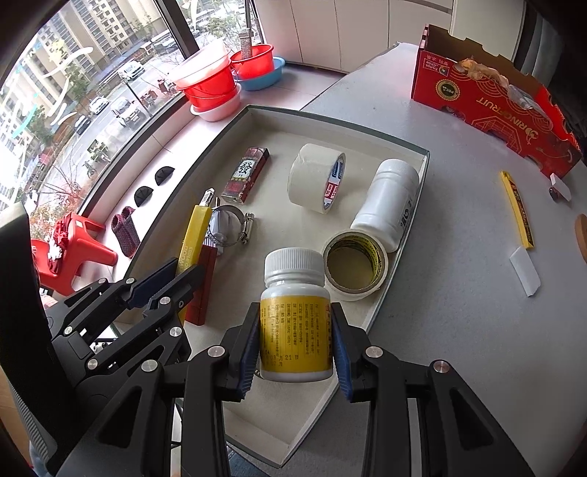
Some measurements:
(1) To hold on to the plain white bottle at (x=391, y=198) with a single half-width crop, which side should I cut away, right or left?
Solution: left
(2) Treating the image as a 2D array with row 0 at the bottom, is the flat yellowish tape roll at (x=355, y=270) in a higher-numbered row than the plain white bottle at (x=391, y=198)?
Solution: no
